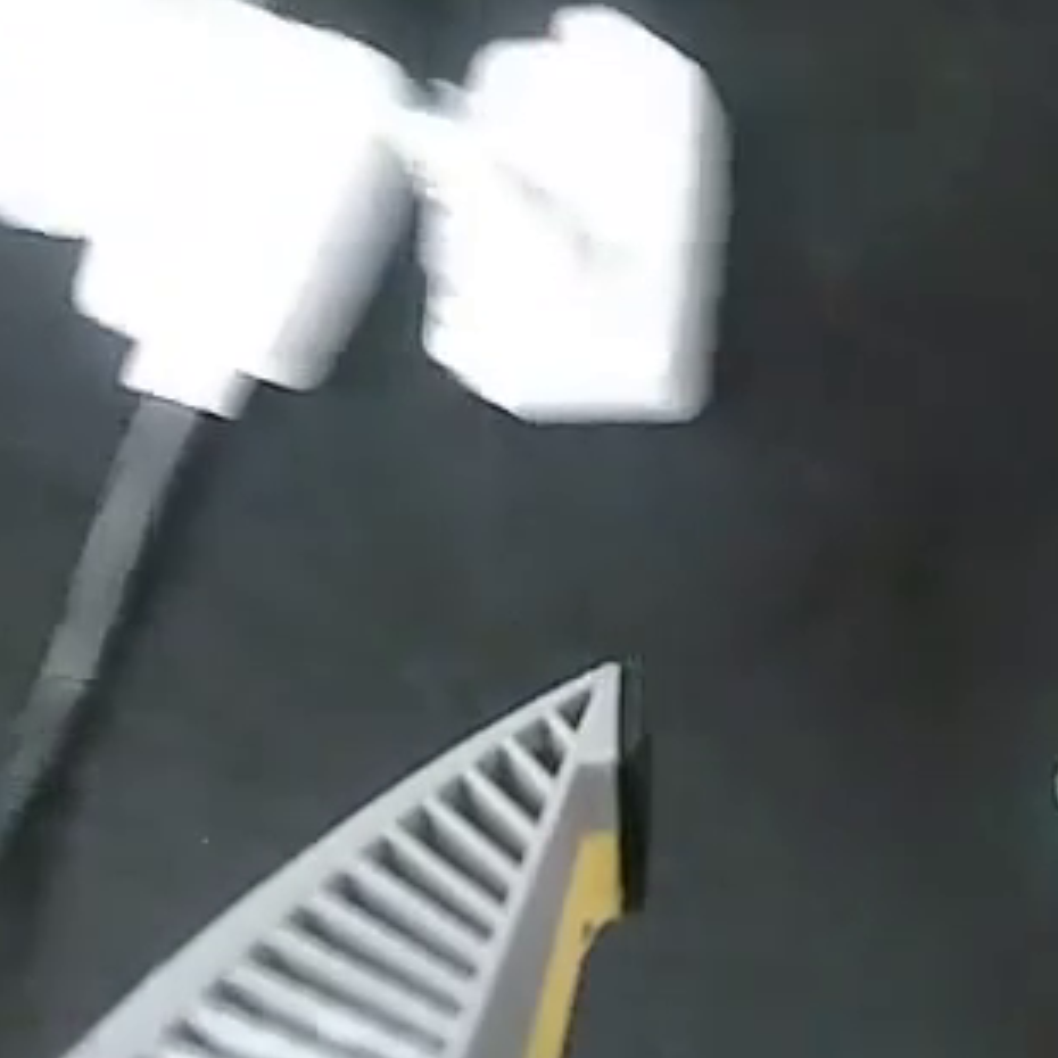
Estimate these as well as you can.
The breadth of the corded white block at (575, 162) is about 1.5 inches.
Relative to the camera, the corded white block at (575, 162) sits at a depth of 7.5 inches.
